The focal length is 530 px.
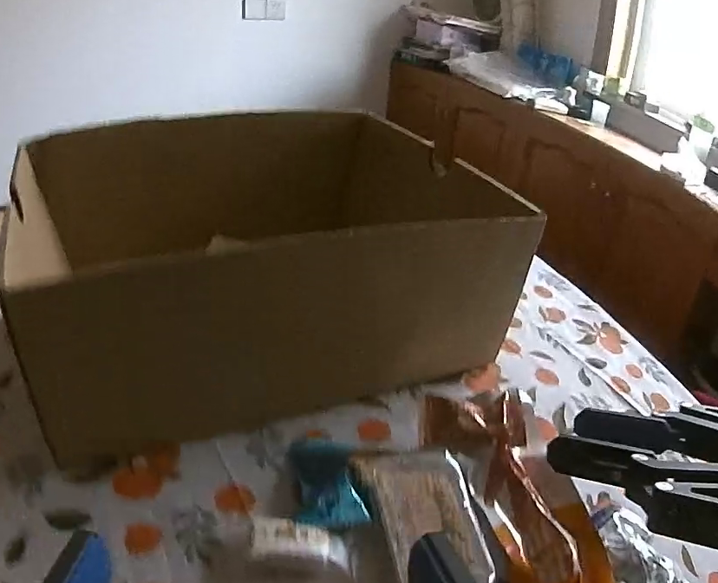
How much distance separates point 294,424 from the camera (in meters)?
0.304

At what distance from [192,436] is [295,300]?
0.323 feet

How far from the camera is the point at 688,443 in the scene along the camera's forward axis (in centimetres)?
22.8

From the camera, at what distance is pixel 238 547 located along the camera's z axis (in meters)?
0.228

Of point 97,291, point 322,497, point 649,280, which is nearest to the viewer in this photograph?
point 97,291

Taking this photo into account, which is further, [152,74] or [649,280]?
[152,74]

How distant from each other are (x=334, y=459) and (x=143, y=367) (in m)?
0.113

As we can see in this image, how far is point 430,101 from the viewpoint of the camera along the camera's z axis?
206.7cm

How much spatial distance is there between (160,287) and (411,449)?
160 mm

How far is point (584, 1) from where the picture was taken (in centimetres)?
170.3

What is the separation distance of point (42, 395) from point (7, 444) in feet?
0.261

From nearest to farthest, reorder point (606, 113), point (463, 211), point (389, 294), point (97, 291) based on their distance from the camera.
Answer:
1. point (97, 291)
2. point (389, 294)
3. point (463, 211)
4. point (606, 113)

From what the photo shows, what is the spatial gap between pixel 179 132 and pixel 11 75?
1.610 meters

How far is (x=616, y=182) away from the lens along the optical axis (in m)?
1.412

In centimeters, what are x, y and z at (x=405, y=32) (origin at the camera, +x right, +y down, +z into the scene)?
(24.4, -115.3, 216.3)

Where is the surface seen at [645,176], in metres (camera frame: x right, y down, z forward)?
(0.804, -0.355, 1.320)

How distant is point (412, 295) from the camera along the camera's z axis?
295 mm

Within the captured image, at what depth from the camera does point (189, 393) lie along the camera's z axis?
255 millimetres

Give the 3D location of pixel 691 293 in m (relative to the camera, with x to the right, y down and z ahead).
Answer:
(0.910, -0.046, 1.253)

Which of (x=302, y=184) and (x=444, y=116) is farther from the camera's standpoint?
(x=444, y=116)

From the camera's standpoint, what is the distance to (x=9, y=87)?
1.481 meters

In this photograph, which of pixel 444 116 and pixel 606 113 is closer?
pixel 606 113
